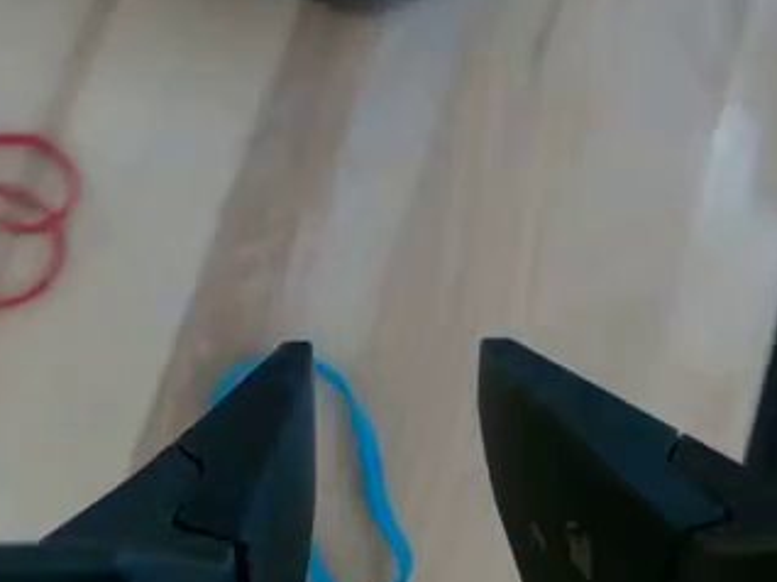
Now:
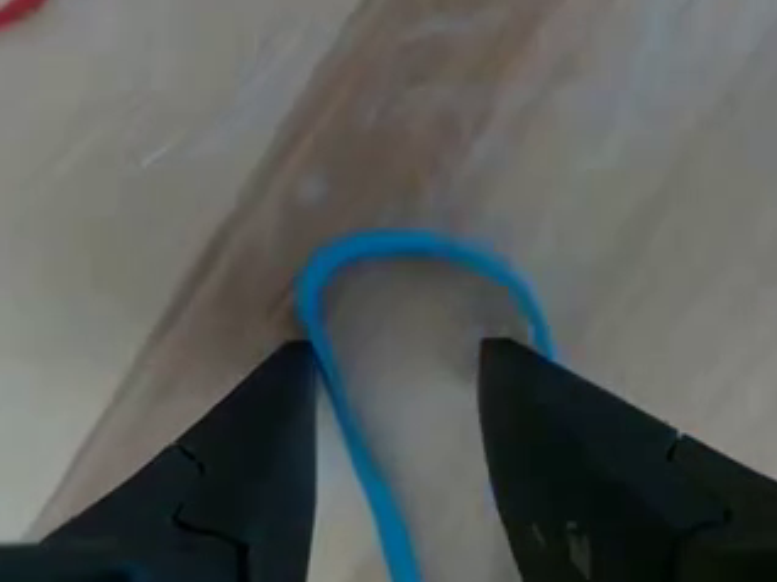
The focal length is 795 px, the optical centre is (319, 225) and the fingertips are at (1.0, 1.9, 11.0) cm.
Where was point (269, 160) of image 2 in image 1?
[180, 336]
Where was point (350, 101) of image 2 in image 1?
[215, 295]
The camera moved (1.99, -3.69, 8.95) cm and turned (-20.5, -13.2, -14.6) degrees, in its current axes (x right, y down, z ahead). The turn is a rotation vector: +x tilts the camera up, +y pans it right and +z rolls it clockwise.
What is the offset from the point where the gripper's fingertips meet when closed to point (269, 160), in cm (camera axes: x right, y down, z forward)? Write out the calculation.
In image 1: (180, 336)
Lens distortion: small
Corrected for the turn = (180, 336) rotated by (20.5, 13.2, 14.6) degrees = (377, 35)
Disparity in y = 35 - 160 = -125 px
Pixels from centre = 35 - 225 = -190 px
Depth = (focal length · move down - pixels from centre · move ahead) / disparity = (795 · (-3.69) - (-190) · 8.95) / (-125) = (-2933.55 - (-1700.5)) / (-125) = -1233.05 / (-125) = 9.9 cm
Right of the camera = (x - centre x) · depth / focal length = (269 - 319) · 9.9 / 795 = -0.6 cm
Down from the camera = (y - centre y) · depth / focal length = (160 - 225) · 9.9 / 795 = -0.8 cm
From the fingertips = (right, down, depth) - fingertips = (-0.6, -0.8, 9.9) - (1.0, 1.9, 11.0) = (-1.6, -2.7, -1.1) cm
Between the fingers? no
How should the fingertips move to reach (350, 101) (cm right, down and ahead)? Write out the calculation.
In image 1: (215, 295)
Lens distortion: small
Corrected for the turn = (215, 295) rotated by (20.5, 13.2, 14.6) degrees = (421, 1)
Disparity in y = 1 - 101 = -100 px
Pixels from centre = 1 - 225 = -224 px
Depth = (focal length · move down - pixels from centre · move ahead) / disparity = (795 · (-3.69) - (-224) · 8.95) / (-100) = (-2933.55 - (-2004.8)) / (-100) = -928.75 / (-100) = 9.3 cm
Right of the camera = (x - centre x) · depth / focal length = (350 - 319) · 9.3 / 795 = 0.4 cm
Down from the camera = (y - centre y) · depth / focal length = (101 - 225) · 9.3 / 795 = -1.5 cm
From the fingertips = (right, down, depth) - fingertips = (0.4, -1.5, 9.3) - (1.0, 1.9, 11.0) = (-0.6, -3.4, -1.7) cm
Between the fingers? no
